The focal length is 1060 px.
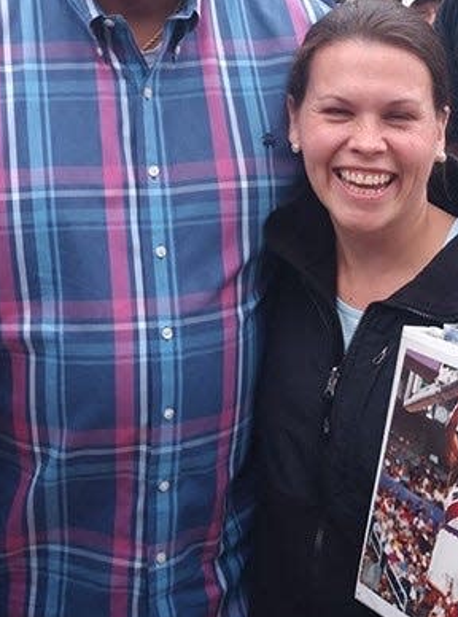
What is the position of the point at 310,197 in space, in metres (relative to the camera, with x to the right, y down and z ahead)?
(0.13, -0.18, 1.72)

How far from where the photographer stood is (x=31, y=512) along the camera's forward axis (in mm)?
1698

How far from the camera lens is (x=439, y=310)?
61.2 inches

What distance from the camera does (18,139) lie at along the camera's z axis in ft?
5.29

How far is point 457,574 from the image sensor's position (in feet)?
4.91

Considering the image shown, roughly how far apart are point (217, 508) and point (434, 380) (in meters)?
0.48

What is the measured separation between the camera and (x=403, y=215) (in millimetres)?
1624

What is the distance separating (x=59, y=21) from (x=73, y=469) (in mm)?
712

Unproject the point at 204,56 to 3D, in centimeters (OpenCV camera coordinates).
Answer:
(-4, -42, 173)

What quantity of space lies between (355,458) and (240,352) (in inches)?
9.5

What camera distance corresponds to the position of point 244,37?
179 centimetres

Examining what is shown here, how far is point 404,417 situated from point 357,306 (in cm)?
23

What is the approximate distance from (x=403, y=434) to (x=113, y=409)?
0.43 meters

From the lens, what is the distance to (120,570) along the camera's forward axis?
1719 mm

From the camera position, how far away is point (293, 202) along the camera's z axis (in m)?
1.71

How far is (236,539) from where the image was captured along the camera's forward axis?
1845 millimetres

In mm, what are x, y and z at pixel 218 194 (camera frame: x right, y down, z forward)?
(-17, -183, 1688)

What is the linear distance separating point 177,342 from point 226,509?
33 cm
